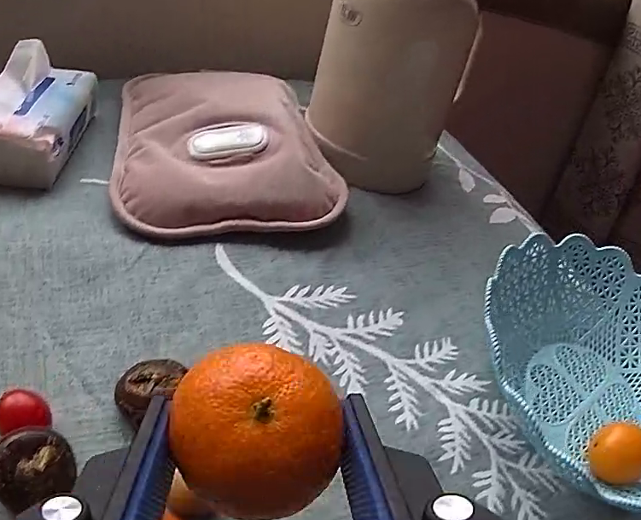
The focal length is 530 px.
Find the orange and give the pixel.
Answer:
(256, 431)

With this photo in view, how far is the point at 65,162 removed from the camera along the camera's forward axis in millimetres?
381

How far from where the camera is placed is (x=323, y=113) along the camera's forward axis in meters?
0.44

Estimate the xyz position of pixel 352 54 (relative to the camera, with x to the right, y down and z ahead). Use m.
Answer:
(0.028, -0.162, 0.393)

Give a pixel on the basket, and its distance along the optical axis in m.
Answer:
(617,344), 0.353 m

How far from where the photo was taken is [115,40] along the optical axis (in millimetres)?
532

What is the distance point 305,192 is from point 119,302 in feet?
0.49

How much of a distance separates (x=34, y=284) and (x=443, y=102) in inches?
13.53

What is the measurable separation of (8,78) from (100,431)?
32.7 centimetres

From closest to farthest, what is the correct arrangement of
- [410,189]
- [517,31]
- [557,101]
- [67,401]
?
[67,401] < [410,189] < [517,31] < [557,101]

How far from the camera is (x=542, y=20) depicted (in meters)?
0.74

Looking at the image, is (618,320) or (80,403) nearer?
(80,403)

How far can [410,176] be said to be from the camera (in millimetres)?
457

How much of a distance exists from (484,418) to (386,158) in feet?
0.77

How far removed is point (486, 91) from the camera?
31.30 inches

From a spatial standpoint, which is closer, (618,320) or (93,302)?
(93,302)

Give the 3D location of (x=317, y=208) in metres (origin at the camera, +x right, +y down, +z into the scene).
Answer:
(-0.002, -0.036, 0.369)

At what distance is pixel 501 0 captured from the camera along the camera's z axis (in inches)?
27.21

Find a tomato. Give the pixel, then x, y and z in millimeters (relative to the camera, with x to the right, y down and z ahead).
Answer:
(21, 410), at (-136, 70, 207)

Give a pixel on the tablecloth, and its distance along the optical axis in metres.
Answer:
[7, 268], 0.289 metres

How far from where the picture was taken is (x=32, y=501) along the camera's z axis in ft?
0.59
